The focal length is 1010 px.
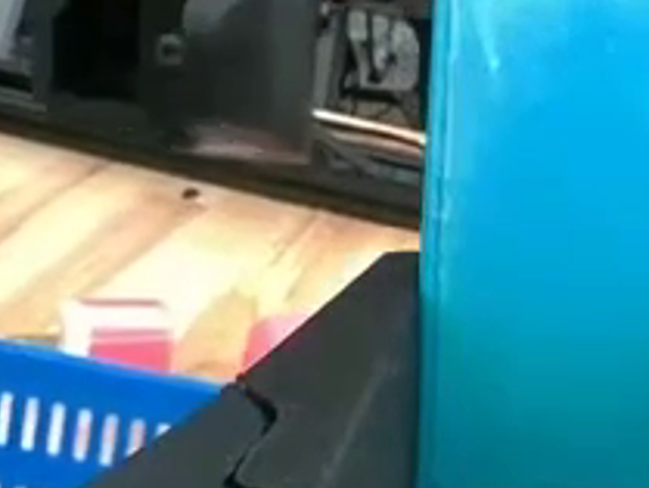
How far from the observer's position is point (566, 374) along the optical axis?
9.3 cm

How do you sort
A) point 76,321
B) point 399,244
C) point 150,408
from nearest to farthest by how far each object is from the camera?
point 150,408, point 76,321, point 399,244

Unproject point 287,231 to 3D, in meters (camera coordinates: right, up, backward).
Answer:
(-0.017, 0.007, -0.528)

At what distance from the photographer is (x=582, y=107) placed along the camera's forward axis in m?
0.09

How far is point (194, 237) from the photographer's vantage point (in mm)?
506

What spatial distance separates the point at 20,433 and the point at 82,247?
0.668 feet

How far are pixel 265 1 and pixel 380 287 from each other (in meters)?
0.06

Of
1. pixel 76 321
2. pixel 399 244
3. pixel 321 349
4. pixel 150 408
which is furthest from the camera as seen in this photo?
pixel 399 244

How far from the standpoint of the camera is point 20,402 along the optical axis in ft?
0.94

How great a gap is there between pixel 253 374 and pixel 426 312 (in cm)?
2.1

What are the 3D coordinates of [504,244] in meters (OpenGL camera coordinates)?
(0.017, 0.000, -0.093)

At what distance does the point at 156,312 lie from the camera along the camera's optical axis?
1.216ft

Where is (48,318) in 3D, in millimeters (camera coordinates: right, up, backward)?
(-104, -27, -422)

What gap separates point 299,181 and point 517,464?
47.3 cm

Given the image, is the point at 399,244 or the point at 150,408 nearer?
the point at 150,408

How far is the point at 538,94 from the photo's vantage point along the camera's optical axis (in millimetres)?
91

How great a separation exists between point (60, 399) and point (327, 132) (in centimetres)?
34.7

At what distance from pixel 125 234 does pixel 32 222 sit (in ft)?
0.14

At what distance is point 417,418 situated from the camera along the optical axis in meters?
0.10

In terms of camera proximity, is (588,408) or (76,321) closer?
(588,408)

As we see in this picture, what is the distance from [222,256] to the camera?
49.1 cm

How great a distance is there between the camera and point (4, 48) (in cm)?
62.2

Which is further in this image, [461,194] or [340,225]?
[340,225]
